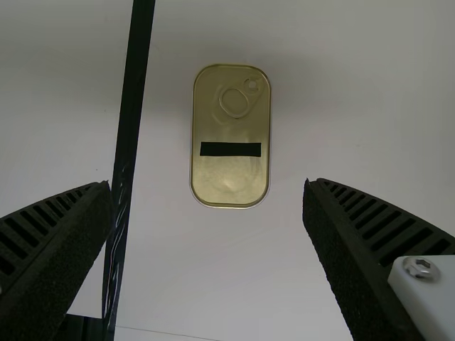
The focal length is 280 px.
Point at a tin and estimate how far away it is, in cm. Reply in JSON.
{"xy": [229, 171], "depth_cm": 19.9}
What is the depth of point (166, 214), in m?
0.25
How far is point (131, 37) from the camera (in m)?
0.24
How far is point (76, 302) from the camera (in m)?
0.25
